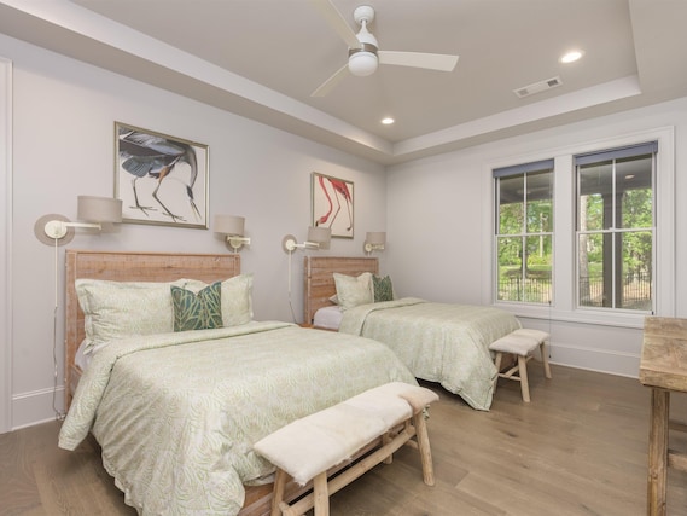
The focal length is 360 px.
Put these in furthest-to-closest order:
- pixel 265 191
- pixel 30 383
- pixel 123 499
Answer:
pixel 265 191 > pixel 30 383 > pixel 123 499

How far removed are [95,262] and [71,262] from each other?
0.15 metres

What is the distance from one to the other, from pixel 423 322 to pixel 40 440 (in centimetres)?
292

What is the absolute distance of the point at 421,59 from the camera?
7.76 ft

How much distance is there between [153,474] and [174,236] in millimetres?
2169

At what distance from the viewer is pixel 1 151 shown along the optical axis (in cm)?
224

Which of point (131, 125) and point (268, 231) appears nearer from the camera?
point (131, 125)

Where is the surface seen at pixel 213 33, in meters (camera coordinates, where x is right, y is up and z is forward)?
(-0.97, 1.66, 2.60)

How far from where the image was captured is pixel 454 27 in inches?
103

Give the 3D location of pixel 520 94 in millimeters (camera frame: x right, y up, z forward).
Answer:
(1758, 1622, 3662)

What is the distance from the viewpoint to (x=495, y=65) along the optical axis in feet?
10.3

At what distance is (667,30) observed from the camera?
2.40m

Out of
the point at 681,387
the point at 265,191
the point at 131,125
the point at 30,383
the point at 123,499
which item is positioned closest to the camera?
the point at 681,387

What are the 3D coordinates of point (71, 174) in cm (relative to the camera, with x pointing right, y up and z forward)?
(-202, 62, 256)

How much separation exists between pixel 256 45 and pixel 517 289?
3881 millimetres

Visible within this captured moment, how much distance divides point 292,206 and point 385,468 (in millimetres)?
2886

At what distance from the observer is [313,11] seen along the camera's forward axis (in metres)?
2.39

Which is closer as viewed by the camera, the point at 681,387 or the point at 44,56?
the point at 681,387

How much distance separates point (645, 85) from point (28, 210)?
16.2ft

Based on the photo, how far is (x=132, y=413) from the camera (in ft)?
5.17

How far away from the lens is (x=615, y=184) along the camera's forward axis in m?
3.91

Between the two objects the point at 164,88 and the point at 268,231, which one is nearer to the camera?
the point at 164,88

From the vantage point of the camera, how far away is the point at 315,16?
2.44m
